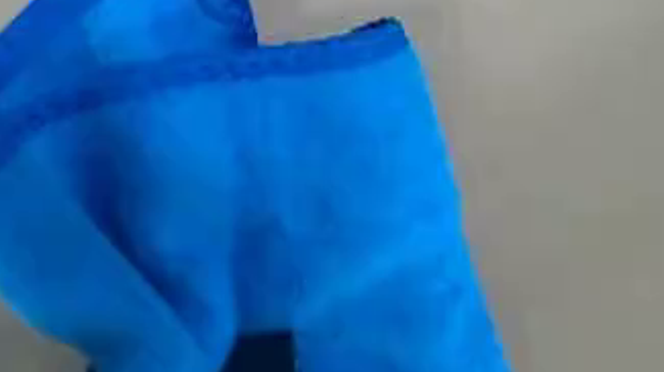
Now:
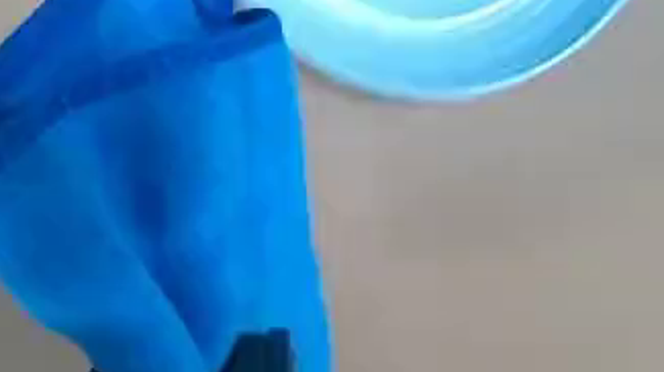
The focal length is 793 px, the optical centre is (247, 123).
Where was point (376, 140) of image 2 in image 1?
out of view
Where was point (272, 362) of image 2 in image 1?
on the gripper
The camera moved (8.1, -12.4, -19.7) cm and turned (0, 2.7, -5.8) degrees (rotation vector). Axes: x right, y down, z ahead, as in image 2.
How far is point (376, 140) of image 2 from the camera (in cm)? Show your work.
In image 1: out of view, so can't triangulate
Estimated depth ≈ 35.5 cm
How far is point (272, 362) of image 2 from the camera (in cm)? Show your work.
In image 1: it moves with the camera, so can't triangulate
Estimated depth ≈ 12.8 cm
